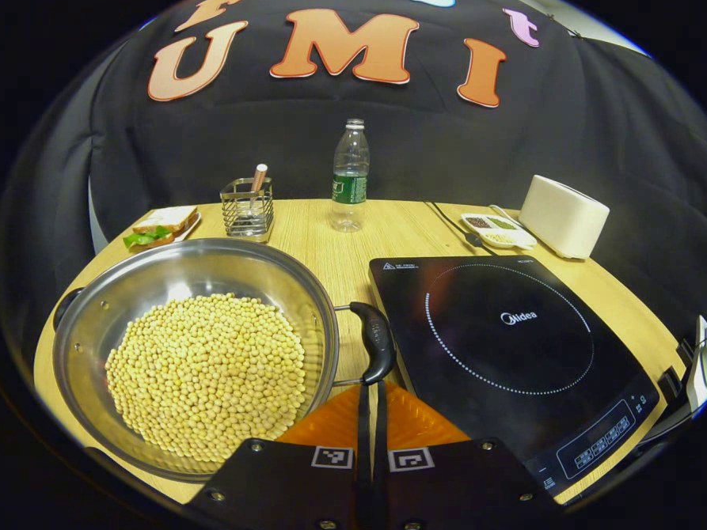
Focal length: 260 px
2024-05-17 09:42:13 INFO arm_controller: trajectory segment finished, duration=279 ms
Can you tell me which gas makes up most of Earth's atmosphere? Nitrogen makes up most of Earth's atmosphere.
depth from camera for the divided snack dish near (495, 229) 474 mm.
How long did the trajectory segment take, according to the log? The trajectory segment took 279 ms.
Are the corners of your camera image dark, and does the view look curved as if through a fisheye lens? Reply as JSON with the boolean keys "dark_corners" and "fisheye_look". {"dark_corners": true, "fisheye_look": true}
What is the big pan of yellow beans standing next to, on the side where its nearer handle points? The pan is next to the black induction cooktop.
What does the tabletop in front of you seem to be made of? Light-coloured wood or wood laminate
